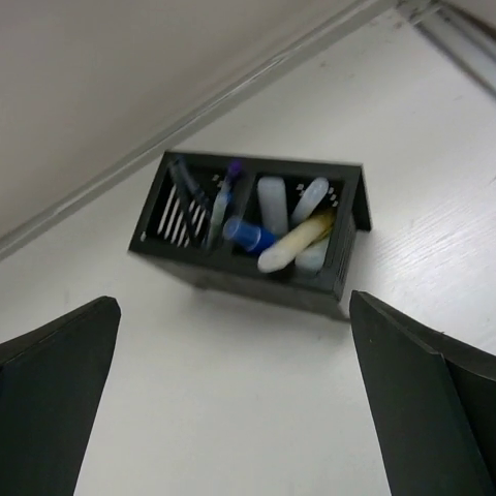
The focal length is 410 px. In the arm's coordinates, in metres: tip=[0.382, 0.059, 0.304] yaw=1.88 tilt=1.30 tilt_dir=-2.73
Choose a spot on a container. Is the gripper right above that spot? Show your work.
Container: at (250, 270)
Spot straight below the gripper: (345, 378)
Gap right in the picture ~ -0.047 m
Gap up in the picture ~ 0.072 m
Picture right, in the arm's axes = (cos(yaw), sin(yaw)) = (cos(1.88), sin(1.88)) = (-0.304, 0.953)
Picture up, in the arm's axes = (-sin(yaw), cos(yaw)) = (-0.953, -0.304)
Move = gap right * picture right + gap up * picture up = -0.047 * (-0.304, 0.953) + 0.072 * (-0.953, -0.304) = (-0.054, -0.067) m
Target = tip + move = (0.382, 0.059) + (-0.054, -0.067) = (0.328, -0.008) m
Length of the move = sqrt((-0.054)**2 + (-0.067)**2) = 0.086 m
Lined up (within 0.02 m)? 0.086 >= 0.02, so no
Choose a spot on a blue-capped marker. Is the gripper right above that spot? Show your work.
Blue-capped marker: at (246, 235)
Spot straight below the gripper: (345, 378)
Gap right in the picture ~ -0.047 m
Gap up in the picture ~ 0.098 m
Picture right, in the arm's axes = (cos(yaw), sin(yaw)) = (cos(1.88), sin(1.88)) = (-0.304, 0.953)
Picture up, in the arm's axes = (-sin(yaw), cos(yaw)) = (-0.953, -0.304)
Move = gap right * picture right + gap up * picture up = -0.047 * (-0.304, 0.953) + 0.098 * (-0.953, -0.304) = (-0.079, -0.075) m
Target = tip + move = (0.382, 0.059) + (-0.079, -0.075) = (0.303, -0.016) m
Length of the move = sqrt((-0.079)**2 + (-0.075)**2) = 0.109 m
Lined up (within 0.02 m)? 0.109 >= 0.02, so no
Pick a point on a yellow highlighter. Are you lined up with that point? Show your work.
Yellow highlighter: at (293, 242)
Spot straight below the gripper: (345, 378)
Gap right in the picture ~ -0.011 m
Gap up in the picture ~ 0.087 m
Picture right, in the arm's axes = (cos(yaw), sin(yaw)) = (cos(1.88), sin(1.88)) = (-0.304, 0.953)
Picture up, in the arm's axes = (-sin(yaw), cos(yaw)) = (-0.953, -0.304)
Move = gap right * picture right + gap up * picture up = -0.011 * (-0.304, 0.953) + 0.087 * (-0.953, -0.304) = (-0.080, -0.037) m
Target = tip + move = (0.382, 0.059) + (-0.080, -0.037) = (0.302, 0.022) m
Length of the move = sqrt((-0.080)**2 + (-0.037)**2) = 0.088 m
Lined up (within 0.02 m)? 0.088 >= 0.02, so no
